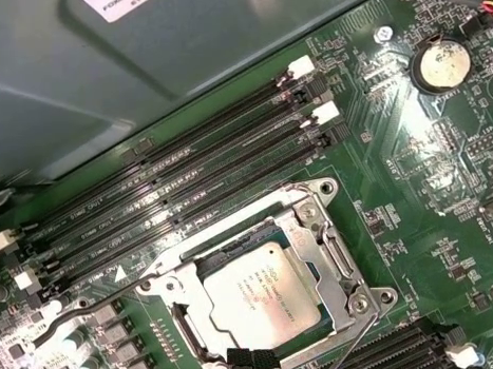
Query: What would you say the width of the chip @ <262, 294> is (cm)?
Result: Roughly 4.2 centimeters.
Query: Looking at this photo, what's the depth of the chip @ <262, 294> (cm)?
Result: Roughly 18.3 centimeters.
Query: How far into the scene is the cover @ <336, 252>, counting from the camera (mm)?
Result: Roughly 180 millimeters.
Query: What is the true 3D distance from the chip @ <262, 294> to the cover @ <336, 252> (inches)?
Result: Roughly 1.5 inches.
